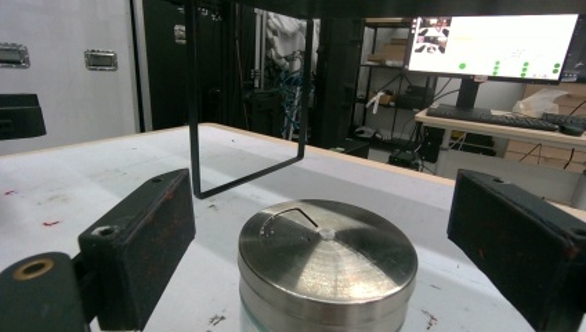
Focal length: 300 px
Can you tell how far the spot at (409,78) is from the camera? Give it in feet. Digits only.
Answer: 9.9
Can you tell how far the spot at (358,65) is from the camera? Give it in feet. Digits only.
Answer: 8.3
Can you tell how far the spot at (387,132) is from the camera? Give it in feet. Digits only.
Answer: 10.7
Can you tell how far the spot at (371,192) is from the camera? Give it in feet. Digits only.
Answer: 1.2
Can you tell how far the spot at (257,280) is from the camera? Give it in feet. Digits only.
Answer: 0.2
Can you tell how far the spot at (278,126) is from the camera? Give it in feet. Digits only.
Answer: 7.4
